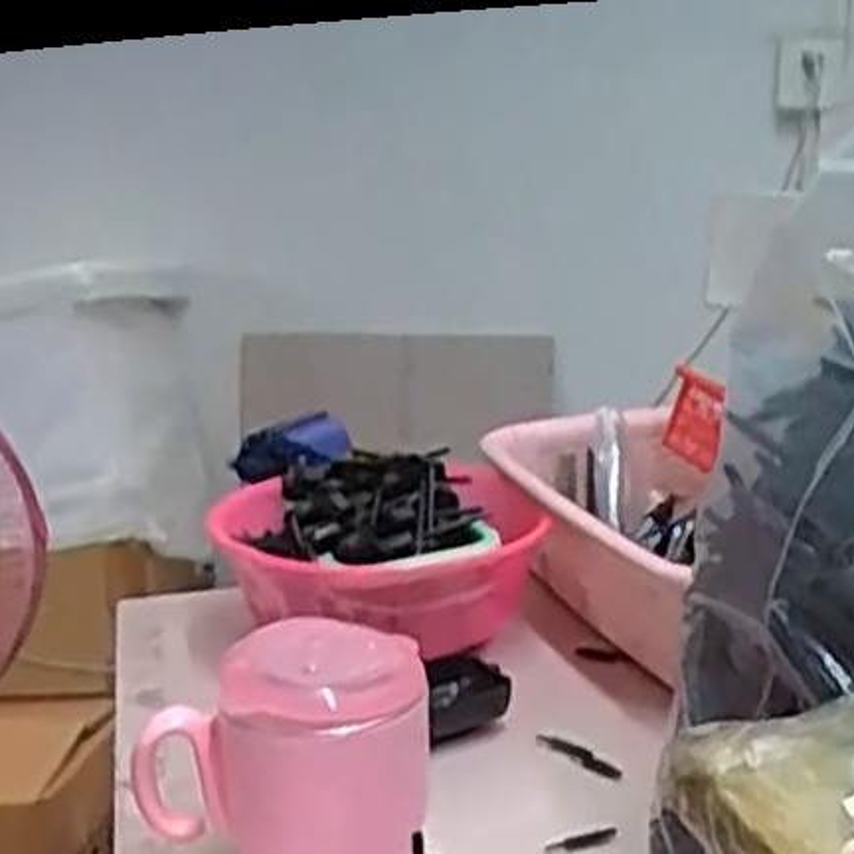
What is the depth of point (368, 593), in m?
0.746
